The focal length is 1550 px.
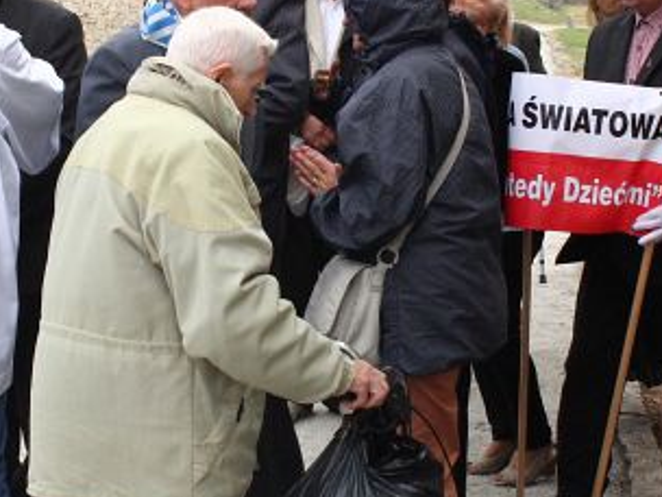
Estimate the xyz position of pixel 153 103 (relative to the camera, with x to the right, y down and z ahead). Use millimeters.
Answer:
(-373, -305, 3248)

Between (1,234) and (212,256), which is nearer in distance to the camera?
(212,256)

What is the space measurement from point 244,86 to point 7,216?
0.88 meters

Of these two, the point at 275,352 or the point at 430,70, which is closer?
the point at 275,352

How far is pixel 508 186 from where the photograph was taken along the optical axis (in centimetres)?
501

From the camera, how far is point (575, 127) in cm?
489

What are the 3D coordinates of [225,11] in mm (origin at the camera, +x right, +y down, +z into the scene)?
(-232, -519, 3397)

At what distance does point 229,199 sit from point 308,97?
1511mm

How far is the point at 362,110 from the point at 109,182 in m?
0.97

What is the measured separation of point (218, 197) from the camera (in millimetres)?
3106

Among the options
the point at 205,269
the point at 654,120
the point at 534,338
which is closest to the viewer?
the point at 205,269

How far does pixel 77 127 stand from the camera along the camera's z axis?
465 centimetres

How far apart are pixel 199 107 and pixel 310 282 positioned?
2319mm

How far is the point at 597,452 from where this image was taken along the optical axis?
5369mm

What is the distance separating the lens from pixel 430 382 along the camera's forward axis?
4122 millimetres

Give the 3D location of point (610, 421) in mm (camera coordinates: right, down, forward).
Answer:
(906, 562, 5139)

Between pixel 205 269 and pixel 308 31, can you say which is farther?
pixel 308 31

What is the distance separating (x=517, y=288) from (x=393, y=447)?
8.18 feet

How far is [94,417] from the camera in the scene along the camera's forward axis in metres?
3.21

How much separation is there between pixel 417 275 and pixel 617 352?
61.1 inches

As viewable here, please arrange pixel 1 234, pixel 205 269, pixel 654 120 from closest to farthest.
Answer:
pixel 205 269 → pixel 1 234 → pixel 654 120

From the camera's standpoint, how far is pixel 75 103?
500cm

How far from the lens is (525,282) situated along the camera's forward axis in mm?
5335
